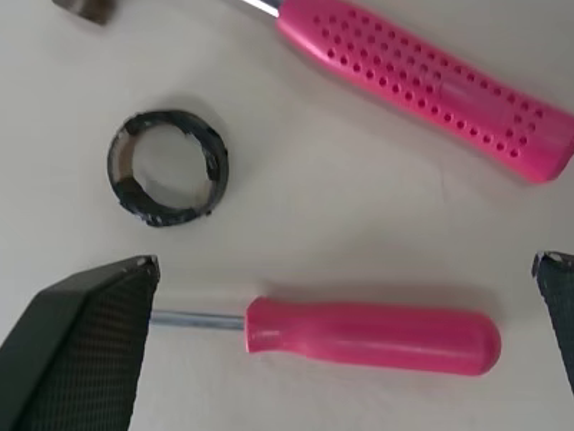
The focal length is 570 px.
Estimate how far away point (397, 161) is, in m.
0.198
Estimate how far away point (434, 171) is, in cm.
19.5
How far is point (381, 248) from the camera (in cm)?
20.2
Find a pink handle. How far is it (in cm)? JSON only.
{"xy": [527, 133], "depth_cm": 17.3}
